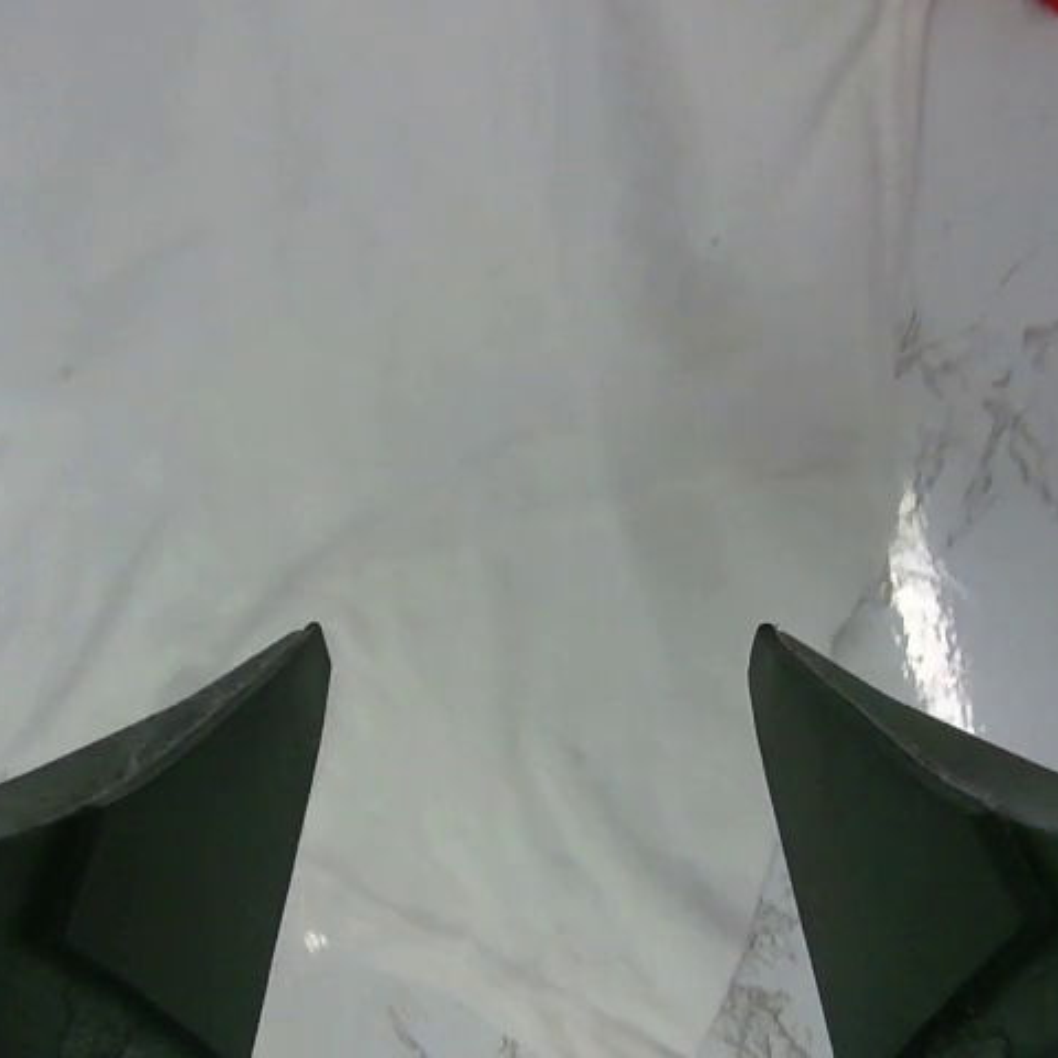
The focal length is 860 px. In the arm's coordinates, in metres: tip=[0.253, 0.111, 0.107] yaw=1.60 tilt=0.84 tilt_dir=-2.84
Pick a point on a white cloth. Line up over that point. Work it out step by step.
White cloth: pixel (450, 331)
Where the gripper would land: (641, 581)
Error right in the picture ≈ -0.055 m
Error up in the picture ≈ 0.072 m
Picture right, in the arm's axes = (cos(yaw), sin(yaw)) = (cos(1.60), sin(1.60)) = (-0.029, 1.000)
Picture up, in the arm's axes = (-sin(yaw), cos(yaw)) = (-1.000, -0.029)
Move = error right × picture right + error up × picture up = -0.055 × (-0.029, 1.000) + 0.072 × (-1.000, -0.029) = (-0.070, -0.057) m
Target = tip + move = (0.253, 0.111) + (-0.070, -0.057) = (0.183, 0.054) m
Length of the move = √((-0.070)² + (-0.057)²) = 0.090 m
Lined up to begin with (within 0.02 m)? 0.090 ≥ 0.02, so no
